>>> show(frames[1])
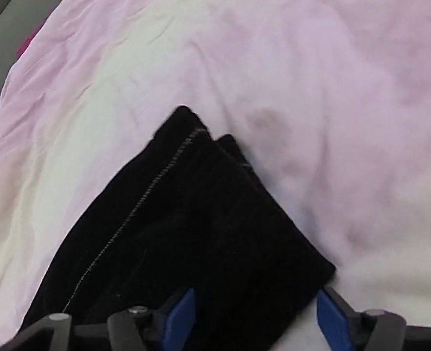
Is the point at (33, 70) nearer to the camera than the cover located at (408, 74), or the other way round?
The cover located at (408, 74) is the nearer one.
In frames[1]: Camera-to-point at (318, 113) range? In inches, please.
Approximately 8.6 inches.
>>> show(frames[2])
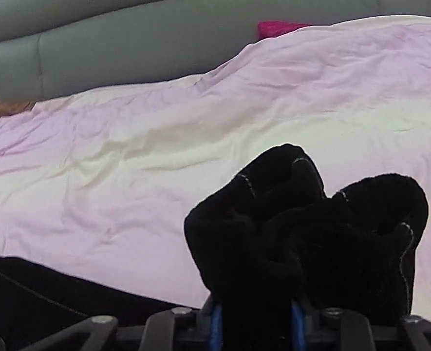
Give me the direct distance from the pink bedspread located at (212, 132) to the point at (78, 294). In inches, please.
It's about 16.6 inches.
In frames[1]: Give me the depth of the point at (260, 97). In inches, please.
Somewhere near 10.0 inches.
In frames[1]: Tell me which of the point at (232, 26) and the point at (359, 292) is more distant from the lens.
That's the point at (232, 26).
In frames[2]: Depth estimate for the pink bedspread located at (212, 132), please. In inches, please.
About 29.0 inches.
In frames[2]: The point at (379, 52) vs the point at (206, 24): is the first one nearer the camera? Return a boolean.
true
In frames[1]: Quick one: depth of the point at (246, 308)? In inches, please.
Approximately 6.5 inches.
